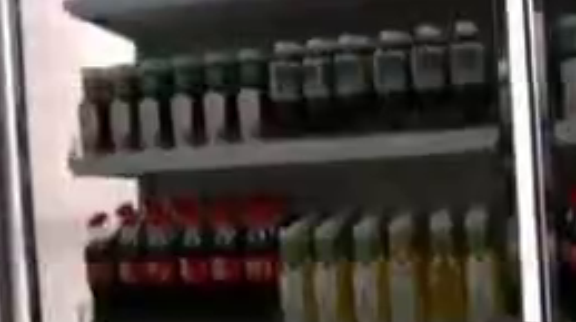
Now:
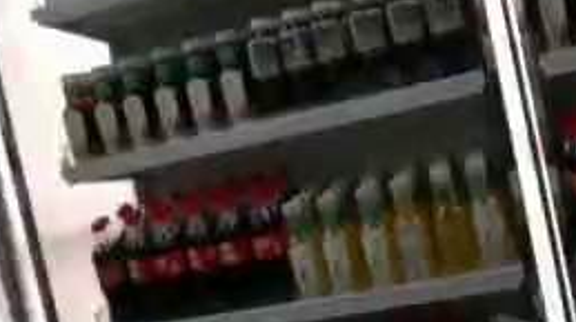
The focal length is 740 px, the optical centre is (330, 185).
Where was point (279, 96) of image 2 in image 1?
[293, 122]
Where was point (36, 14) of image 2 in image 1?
[69, 5]
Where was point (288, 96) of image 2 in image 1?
[302, 123]
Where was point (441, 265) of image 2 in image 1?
[429, 315]
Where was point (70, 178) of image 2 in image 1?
[75, 169]
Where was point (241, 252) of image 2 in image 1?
[232, 269]
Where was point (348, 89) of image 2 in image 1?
[362, 126]
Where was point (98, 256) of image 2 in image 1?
[90, 251]
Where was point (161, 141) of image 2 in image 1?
[170, 147]
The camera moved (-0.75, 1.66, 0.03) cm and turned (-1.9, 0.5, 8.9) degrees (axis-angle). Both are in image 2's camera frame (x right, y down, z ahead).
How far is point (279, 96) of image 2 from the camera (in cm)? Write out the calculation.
Same point in image 1: (293, 122)
Lens distortion: small
Without the rotation = (293, 122) rotated by (1.9, -0.5, -8.9) degrees = (275, 104)
Shift in y = 104 − 96 = 8 px, too small to triangulate
Estimated depth ≈ 147.7 cm
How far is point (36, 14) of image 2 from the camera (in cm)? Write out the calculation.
Same point in image 1: (69, 5)
Lens distortion: small
Without the rotation = (69, 5) rotated by (1.9, -0.5, -8.9) degrees = (33, 22)
Shift in y = 22 − 14 = 8 px, too small to triangulate
Estimated depth ≈ 160.9 cm
